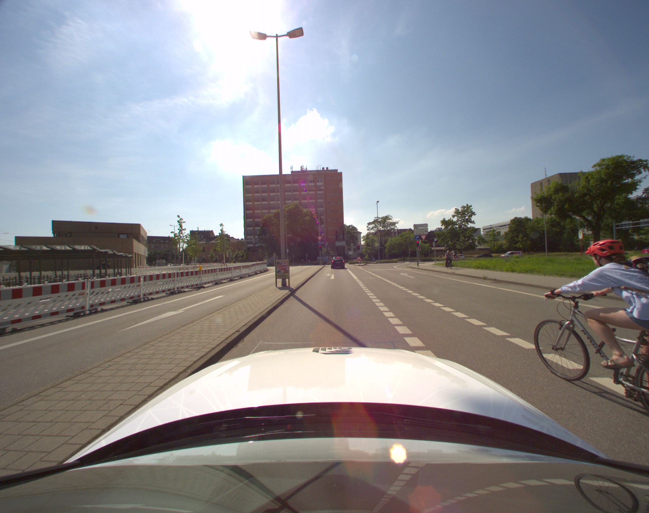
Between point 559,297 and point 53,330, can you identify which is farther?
point 53,330

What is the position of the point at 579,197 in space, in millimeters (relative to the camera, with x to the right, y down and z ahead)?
(28750, -6565, 27855)

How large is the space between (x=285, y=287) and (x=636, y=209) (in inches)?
3822

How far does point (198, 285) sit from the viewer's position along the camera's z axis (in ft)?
46.3

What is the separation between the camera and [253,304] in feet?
23.1

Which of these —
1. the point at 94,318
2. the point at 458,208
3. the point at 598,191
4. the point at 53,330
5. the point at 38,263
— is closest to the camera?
the point at 53,330

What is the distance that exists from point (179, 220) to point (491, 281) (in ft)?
83.7

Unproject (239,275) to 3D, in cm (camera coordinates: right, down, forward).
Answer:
(-745, 167, 2018)

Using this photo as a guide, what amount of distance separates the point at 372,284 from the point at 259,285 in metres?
6.10

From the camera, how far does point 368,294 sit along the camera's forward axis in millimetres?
9724

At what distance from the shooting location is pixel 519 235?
68.3 m

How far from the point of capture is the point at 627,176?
2448 cm

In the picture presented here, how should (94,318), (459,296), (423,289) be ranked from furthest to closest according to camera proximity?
(423,289), (459,296), (94,318)

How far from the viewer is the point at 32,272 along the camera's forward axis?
2239 centimetres

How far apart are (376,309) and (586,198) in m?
34.9

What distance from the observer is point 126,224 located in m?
36.1

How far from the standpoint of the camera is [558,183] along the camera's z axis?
28.9 m

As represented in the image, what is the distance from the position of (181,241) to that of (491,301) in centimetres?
2481

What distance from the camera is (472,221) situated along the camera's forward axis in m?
67.8

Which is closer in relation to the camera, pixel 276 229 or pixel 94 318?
pixel 94 318

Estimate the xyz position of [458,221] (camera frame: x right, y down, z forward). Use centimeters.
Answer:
(3795, -975, 7101)

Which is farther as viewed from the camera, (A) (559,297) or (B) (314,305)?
(B) (314,305)

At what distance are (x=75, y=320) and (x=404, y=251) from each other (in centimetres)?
7802
